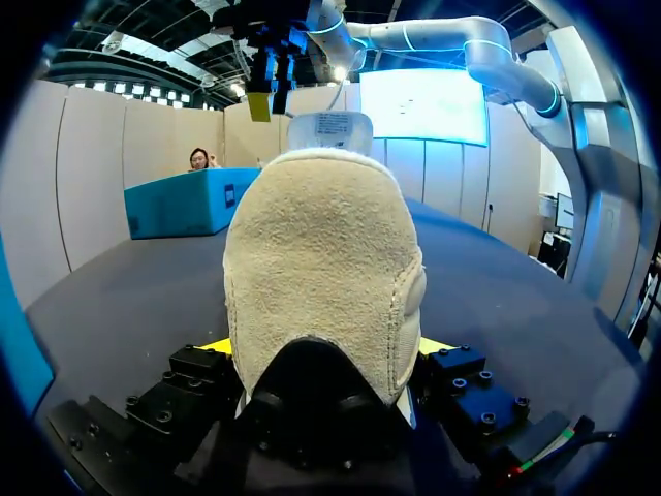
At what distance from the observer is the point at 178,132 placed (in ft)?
5.81

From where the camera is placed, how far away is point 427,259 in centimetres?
29.4

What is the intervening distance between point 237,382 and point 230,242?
0.206 ft

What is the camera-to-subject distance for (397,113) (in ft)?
4.72

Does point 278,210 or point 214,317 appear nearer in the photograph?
point 278,210

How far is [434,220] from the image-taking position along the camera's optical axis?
21.46 inches

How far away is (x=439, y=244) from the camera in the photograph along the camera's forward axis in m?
0.36

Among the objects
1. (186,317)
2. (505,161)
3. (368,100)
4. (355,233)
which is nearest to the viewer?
(355,233)

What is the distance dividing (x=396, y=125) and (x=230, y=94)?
12.377ft

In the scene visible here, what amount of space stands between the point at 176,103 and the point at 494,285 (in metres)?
4.97

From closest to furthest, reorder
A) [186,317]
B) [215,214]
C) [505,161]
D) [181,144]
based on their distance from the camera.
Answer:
[186,317]
[215,214]
[505,161]
[181,144]

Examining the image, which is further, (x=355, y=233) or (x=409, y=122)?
(x=409, y=122)

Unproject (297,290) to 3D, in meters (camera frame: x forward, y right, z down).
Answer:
(0.068, -0.010, 0.012)

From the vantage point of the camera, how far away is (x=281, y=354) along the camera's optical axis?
6.2cm

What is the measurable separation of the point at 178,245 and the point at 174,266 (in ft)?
0.38

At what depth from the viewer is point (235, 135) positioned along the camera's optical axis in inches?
92.52

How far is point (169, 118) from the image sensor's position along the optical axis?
1.59m

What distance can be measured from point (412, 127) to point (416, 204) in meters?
1.05

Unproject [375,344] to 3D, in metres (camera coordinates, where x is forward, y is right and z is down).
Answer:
(0.066, 0.015, 0.030)

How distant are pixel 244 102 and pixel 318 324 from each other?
9.883 feet

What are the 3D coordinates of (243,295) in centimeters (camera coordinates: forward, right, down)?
(7.0, -2.9, 1.4)

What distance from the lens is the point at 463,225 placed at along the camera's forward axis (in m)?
0.50

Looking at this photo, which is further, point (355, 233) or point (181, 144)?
point (181, 144)
